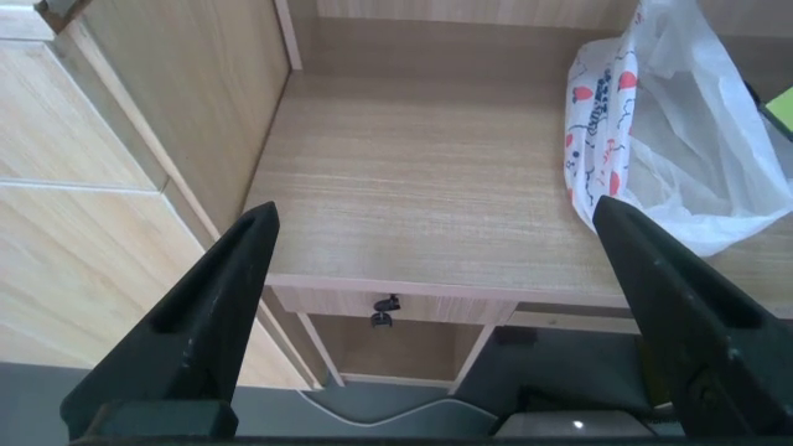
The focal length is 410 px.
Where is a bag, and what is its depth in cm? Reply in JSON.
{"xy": [657, 136], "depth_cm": 49.9}
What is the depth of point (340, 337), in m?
0.86
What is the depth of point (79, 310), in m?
0.56
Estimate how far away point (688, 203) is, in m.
0.45
